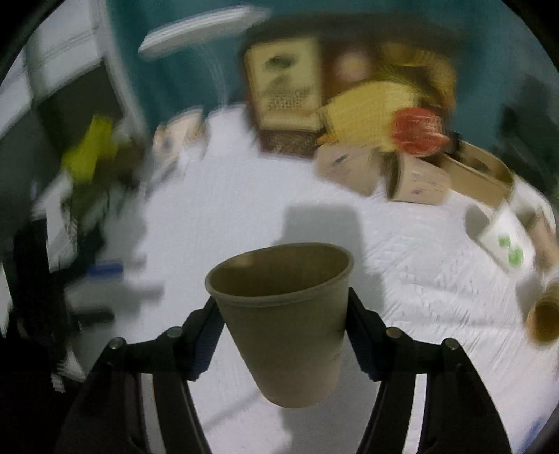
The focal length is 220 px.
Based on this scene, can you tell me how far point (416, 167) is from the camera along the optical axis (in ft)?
0.74

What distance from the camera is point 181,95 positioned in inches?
18.48

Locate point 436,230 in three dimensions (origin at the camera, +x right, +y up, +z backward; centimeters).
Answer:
(20.7, 0.4, -23.4)

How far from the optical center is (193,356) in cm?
6.8

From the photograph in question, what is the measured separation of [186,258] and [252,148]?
0.28 meters

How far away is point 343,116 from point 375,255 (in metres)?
0.20

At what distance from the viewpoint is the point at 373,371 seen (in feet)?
0.21

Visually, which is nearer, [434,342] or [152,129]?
[434,342]

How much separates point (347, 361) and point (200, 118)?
56.1cm

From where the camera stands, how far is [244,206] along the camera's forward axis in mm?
312

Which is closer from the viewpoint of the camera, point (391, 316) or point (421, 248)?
point (391, 316)

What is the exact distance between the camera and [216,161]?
418 millimetres

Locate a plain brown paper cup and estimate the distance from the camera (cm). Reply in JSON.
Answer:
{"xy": [284, 325], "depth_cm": 7.4}

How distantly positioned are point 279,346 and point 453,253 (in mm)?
254

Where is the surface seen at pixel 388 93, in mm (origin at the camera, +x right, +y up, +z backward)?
(139, 184, -213)

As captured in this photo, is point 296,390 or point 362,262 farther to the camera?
point 362,262

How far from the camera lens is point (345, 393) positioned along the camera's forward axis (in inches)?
5.57

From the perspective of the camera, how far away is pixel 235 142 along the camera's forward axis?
0.44 meters
